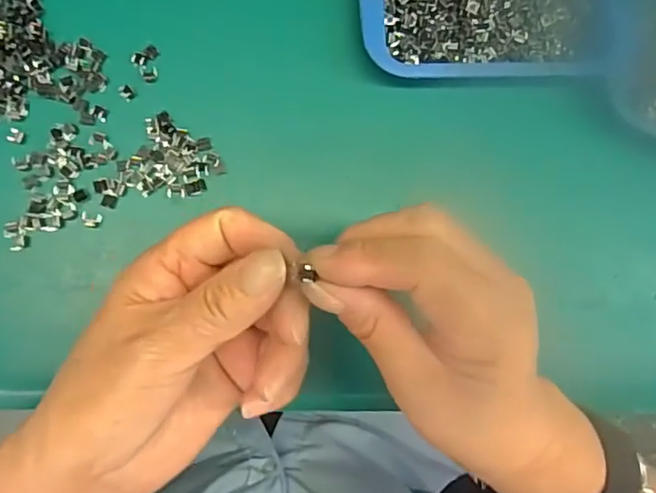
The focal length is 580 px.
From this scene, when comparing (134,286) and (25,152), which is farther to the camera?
(25,152)

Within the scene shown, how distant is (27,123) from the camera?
29.9 cm

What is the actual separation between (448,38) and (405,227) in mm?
168

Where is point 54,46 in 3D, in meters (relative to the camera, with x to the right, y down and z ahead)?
(-0.143, -0.105, 0.302)

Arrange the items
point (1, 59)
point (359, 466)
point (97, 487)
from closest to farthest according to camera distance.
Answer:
point (97, 487) → point (1, 59) → point (359, 466)

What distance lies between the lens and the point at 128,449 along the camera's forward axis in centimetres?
21.7

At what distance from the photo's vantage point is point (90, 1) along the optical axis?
1.003 feet

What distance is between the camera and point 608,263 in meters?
0.33

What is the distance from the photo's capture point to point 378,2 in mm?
306

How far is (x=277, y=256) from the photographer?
20.5 centimetres

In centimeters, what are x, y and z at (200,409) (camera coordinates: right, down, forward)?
(-5.1, 6.6, 24.1)

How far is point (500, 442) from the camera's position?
0.23m

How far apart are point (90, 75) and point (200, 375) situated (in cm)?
17.1

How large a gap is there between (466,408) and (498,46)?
0.677ft

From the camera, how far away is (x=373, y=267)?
194 mm

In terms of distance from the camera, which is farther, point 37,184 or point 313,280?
point 37,184

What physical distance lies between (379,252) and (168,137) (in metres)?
0.16

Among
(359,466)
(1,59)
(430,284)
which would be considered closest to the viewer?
(430,284)

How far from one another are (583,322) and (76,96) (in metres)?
0.31

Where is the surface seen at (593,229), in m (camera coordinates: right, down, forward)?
(0.156, -0.010, 0.331)

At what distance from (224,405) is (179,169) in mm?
126

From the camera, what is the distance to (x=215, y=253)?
8.85 inches

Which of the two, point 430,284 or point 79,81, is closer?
point 430,284
